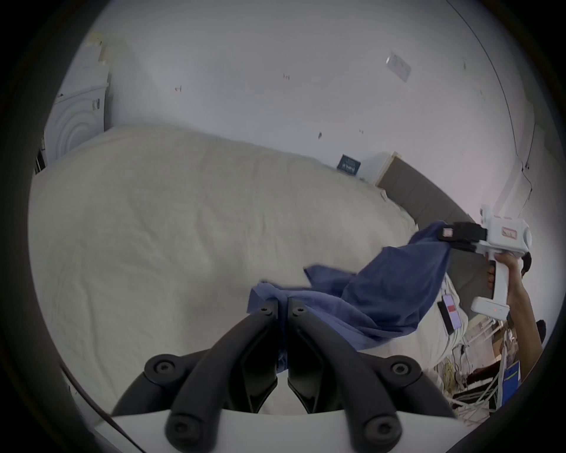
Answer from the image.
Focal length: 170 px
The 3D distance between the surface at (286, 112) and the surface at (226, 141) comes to 412 mm.
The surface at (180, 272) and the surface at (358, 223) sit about 580 mm from each other.
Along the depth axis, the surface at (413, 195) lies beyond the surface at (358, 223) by 229 mm.
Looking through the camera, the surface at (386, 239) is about 579 mm away.
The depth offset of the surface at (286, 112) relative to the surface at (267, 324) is 800 mm.
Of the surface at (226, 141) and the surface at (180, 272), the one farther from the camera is the surface at (226, 141).
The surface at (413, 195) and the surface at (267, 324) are 1128 mm apart.
